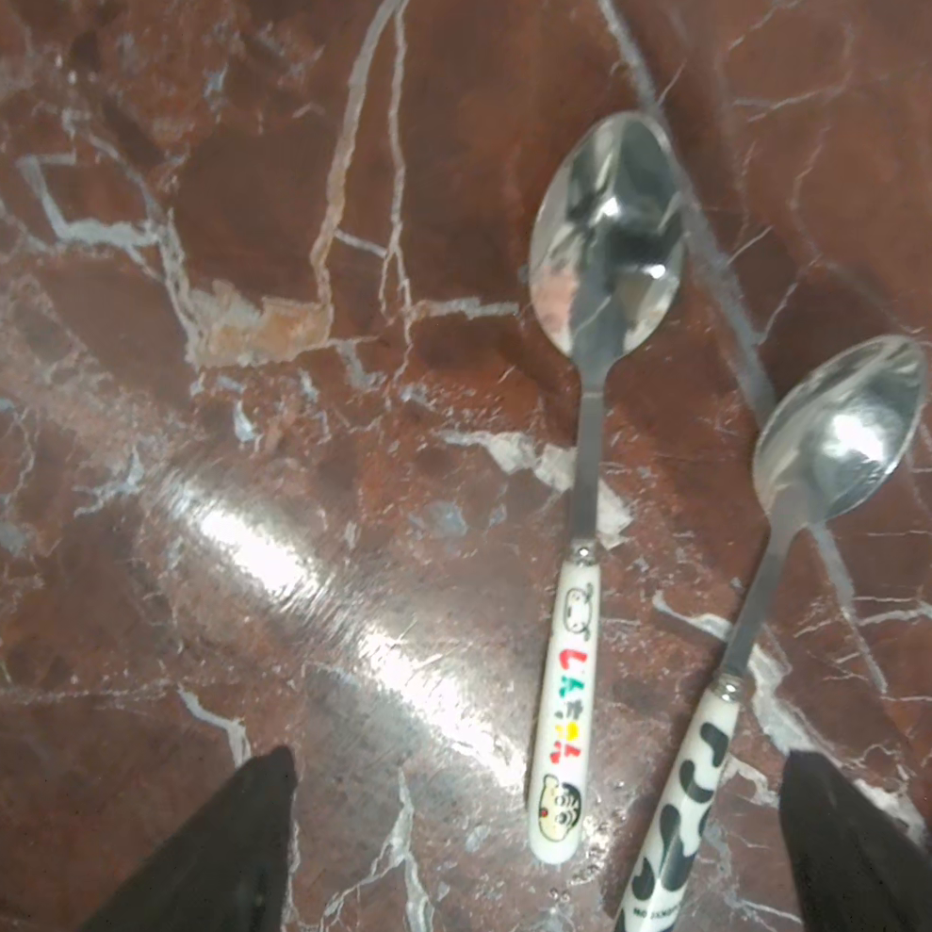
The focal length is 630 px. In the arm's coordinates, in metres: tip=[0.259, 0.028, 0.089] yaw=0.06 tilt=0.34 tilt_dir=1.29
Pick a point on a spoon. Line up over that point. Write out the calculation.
Spoon: at (608, 240)
Spot straight below the gripper: (499, 584)
Offset right in the picture ≈ 0.023 m
Offset up in the picture ≈ 0.081 m
Picture right, in the arm's axes = (cos(yaw), sin(yaw)) = (cos(0.06), sin(0.06)) = (0.998, 0.060)
Picture up, in the arm's axes = (-sin(yaw), cos(yaw)) = (-0.060, 0.998)
Move = offset right × picture right + offset up × picture up = 0.023 × (0.998, 0.060) + 0.081 × (-0.060, 0.998) = (0.018, 0.082) m
Goal = tip + move = (0.259, 0.028) + (0.018, 0.082) = (0.277, 0.110) m
Length of the move = √(0.018² + 0.082²) = 0.084 m
Lined up before moving (within 0.02 m)? 0.084 ≥ 0.02, so no
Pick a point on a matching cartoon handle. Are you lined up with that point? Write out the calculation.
Matching cartoon handle: at (564, 716)
Spot straight below the gripper: (499, 584)
Offset right in the picture ≈ 0.016 m
Offset up in the picture ≈ -0.031 m
Picture right, in the arm's axes = (cos(yaw), sin(yaw)) = (cos(0.06), sin(0.06)) = (0.998, 0.060)
Picture up, in the arm's axes = (-sin(yaw), cos(yaw)) = (-0.060, 0.998)
Move = offset right × picture right + offset up × picture up = 0.016 × (0.998, 0.060) + (-0.031) × (-0.060, 0.998) = (0.018, -0.030) m
Goal = tip + move = (0.259, 0.028) + (0.018, -0.030) = (0.277, -0.002) m
Length of the move = √(0.018² + (-0.030)²) = 0.035 m
Lined up (within 0.02 m)? 0.035 ≥ 0.02, so no
